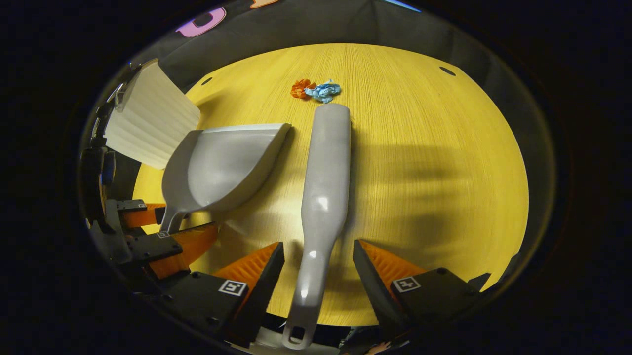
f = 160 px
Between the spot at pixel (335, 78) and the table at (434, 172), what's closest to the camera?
table at (434, 172)

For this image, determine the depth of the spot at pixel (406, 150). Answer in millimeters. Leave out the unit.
159

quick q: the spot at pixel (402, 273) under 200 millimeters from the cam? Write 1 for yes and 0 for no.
1

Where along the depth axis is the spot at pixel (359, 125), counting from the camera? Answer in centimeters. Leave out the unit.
18.1

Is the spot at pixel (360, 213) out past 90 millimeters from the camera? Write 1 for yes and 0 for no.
1

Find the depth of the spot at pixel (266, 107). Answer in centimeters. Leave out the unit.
22.9

